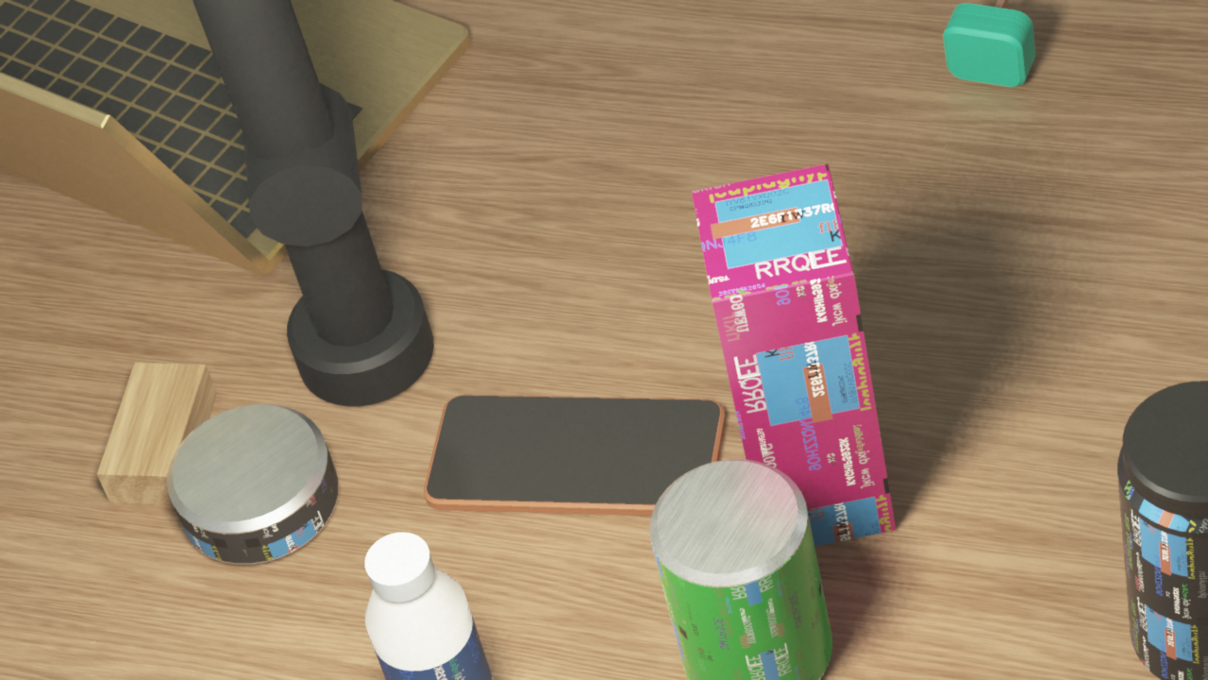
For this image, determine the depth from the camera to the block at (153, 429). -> Around 1.72 metres.
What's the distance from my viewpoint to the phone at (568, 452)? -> Around 1.68 metres.
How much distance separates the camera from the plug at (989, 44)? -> Around 1.79 metres.
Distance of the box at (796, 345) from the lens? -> Around 1.51 metres.
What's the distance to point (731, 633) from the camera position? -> Around 1.51 metres.
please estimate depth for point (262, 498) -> Around 1.66 metres.
